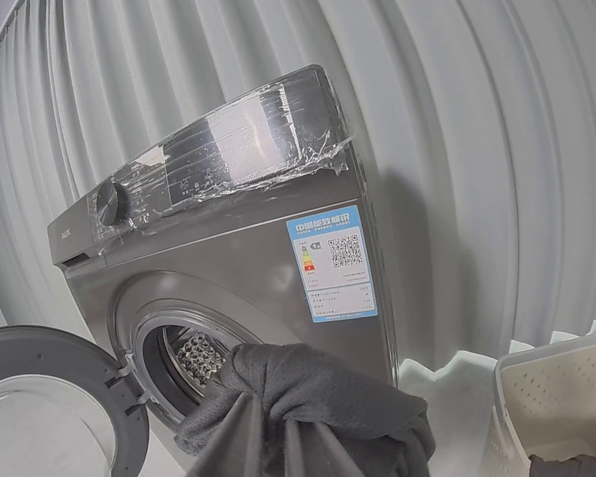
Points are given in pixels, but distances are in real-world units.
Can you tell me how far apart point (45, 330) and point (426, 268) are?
37.51 inches

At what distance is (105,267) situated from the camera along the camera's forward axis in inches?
13.49

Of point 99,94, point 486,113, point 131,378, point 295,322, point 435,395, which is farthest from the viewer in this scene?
point 99,94

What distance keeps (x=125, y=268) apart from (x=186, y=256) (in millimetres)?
131

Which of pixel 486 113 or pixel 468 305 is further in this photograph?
pixel 468 305

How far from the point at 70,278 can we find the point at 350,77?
0.919 meters

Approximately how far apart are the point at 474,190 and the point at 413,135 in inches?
10.13

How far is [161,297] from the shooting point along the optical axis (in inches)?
13.32

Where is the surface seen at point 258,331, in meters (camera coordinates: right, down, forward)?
(-0.047, 0.114, 0.299)

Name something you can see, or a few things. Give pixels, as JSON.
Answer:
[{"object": "basket", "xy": [583, 400]}]

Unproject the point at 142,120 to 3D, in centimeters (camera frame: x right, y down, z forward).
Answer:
(-62.7, -50.2, 88.9)

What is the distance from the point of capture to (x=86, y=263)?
0.362 m

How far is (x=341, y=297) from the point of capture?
0.815ft

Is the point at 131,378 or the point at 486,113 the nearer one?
the point at 131,378

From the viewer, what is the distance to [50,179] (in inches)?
40.93

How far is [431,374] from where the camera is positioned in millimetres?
811

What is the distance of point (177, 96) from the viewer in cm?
82.5

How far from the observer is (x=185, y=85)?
2.471 ft
